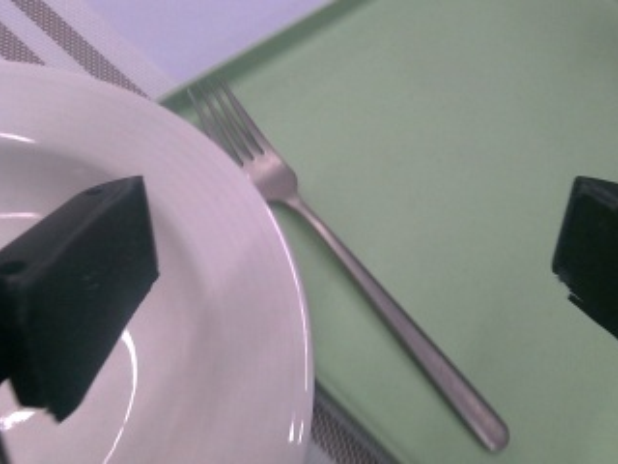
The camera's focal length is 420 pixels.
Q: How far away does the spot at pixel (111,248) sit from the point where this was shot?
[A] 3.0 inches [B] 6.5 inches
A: A
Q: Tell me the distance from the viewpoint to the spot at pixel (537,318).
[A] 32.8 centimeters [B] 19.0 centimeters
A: B
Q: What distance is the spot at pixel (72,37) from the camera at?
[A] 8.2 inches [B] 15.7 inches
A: A
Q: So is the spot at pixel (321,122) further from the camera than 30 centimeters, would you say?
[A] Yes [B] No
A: B
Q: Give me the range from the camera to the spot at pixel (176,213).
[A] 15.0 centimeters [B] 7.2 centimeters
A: A
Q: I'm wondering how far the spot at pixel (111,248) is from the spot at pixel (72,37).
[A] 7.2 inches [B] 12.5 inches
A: A
